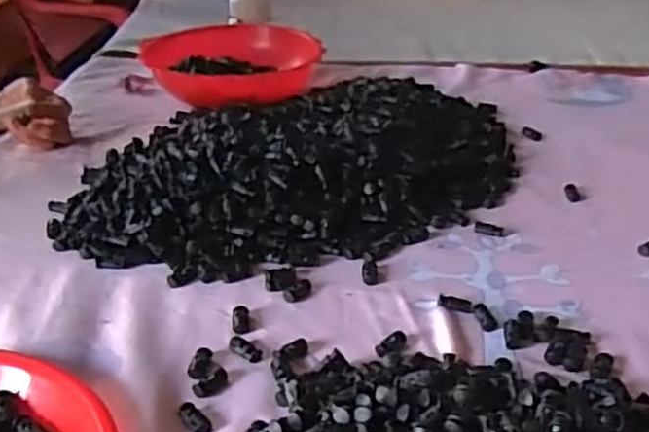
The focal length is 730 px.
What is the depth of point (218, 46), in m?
0.964
